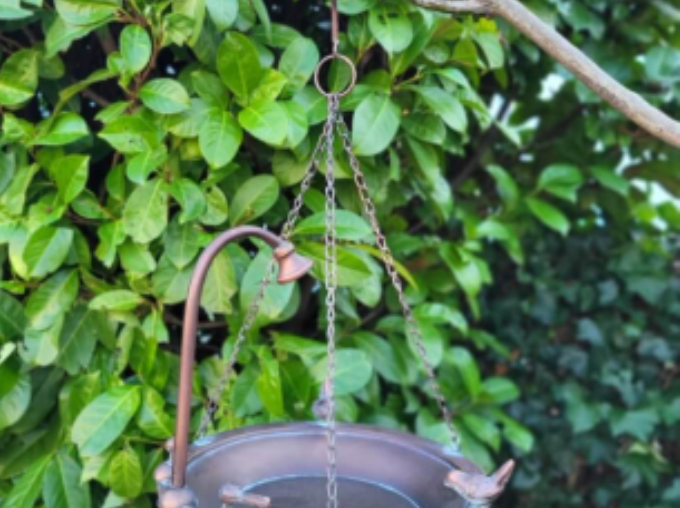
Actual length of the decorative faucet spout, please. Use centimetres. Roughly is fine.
22 cm

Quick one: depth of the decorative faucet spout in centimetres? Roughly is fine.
109 cm

